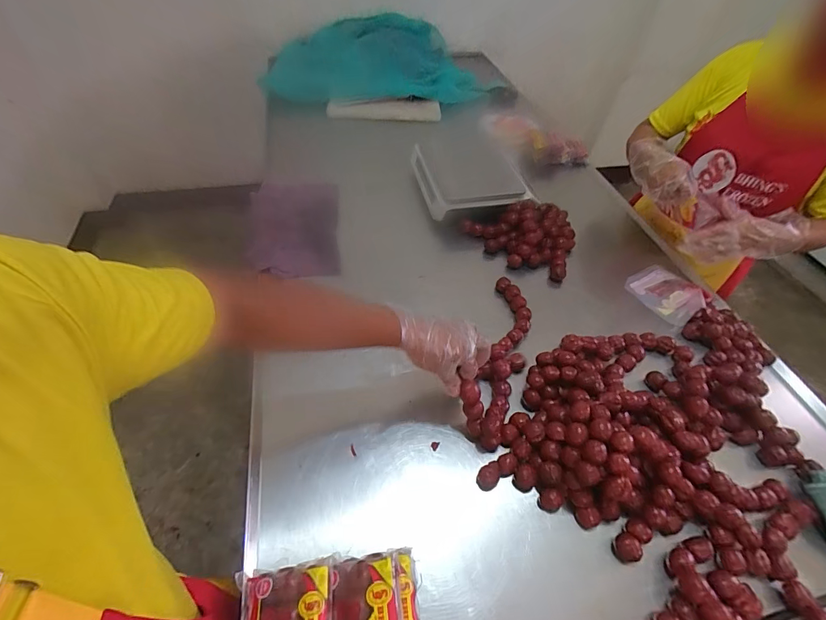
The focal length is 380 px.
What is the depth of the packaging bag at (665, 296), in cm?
94.9
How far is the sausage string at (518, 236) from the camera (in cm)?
102.1
